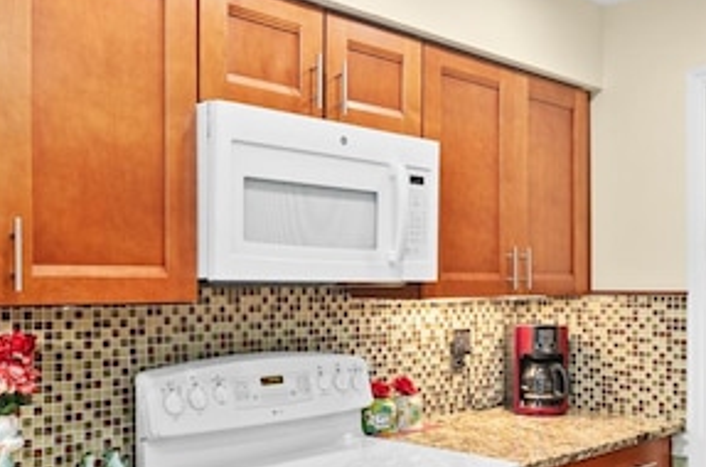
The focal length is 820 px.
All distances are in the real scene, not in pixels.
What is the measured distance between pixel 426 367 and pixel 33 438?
142cm

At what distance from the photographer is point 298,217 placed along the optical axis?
2.00 m

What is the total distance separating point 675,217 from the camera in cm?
289

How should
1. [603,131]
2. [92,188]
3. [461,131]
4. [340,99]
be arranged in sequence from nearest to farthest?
[92,188], [340,99], [461,131], [603,131]

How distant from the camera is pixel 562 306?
3.20m

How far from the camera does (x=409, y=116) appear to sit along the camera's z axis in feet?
7.86

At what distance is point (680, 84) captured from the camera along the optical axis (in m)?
2.92

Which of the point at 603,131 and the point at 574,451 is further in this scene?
the point at 603,131

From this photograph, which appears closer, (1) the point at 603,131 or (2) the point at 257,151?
(2) the point at 257,151

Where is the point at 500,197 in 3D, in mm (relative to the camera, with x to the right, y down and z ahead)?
(482, -112, 2702)

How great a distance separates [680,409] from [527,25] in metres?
1.42

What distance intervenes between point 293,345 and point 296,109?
736 millimetres

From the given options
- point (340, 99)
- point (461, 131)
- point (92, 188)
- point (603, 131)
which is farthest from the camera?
point (603, 131)

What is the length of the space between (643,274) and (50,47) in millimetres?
2162

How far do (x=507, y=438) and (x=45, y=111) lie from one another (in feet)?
5.33

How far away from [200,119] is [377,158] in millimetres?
507

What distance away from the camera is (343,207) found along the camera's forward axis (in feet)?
6.89

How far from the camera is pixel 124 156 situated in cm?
176

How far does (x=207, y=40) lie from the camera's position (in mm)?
1920

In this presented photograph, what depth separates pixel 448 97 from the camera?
2564 millimetres

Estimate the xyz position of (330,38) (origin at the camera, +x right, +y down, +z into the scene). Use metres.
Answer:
(-0.06, -0.51, 2.20)

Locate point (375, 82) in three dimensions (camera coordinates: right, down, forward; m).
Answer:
(0.06, -0.42, 2.32)

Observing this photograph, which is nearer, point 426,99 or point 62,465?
point 62,465
